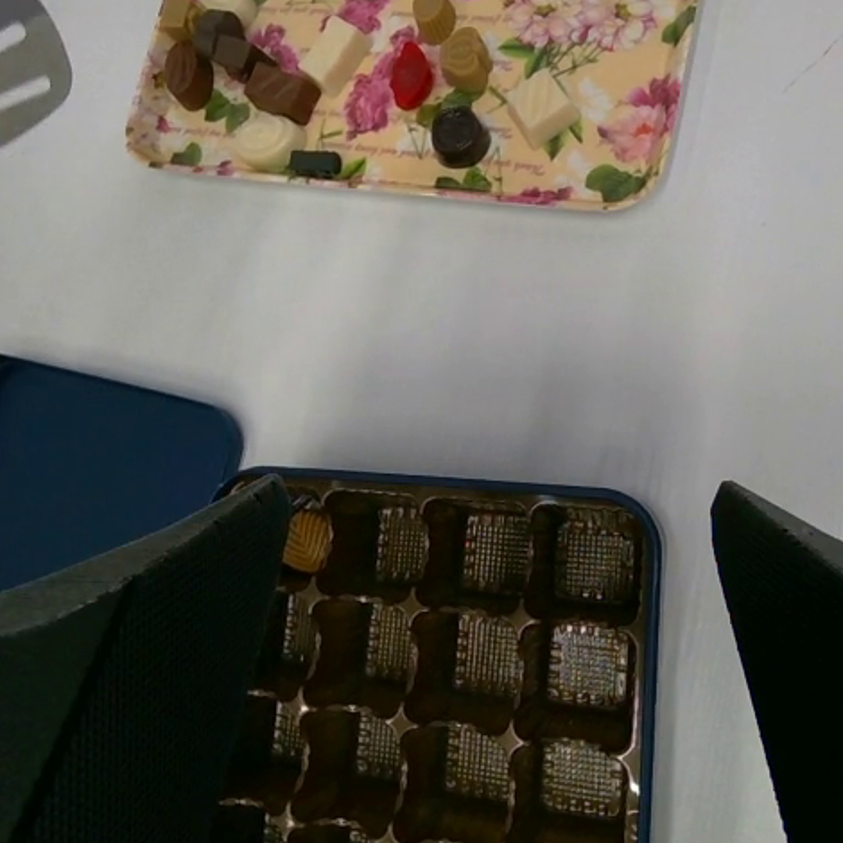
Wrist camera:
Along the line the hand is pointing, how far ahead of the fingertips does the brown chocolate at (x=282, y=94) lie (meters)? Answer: 0.273
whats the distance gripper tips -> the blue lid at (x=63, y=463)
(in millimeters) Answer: 331
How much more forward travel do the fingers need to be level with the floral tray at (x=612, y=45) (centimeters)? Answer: 26.9
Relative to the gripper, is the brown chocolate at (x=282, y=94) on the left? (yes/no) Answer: Yes.
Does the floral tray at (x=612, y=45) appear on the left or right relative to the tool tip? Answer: right
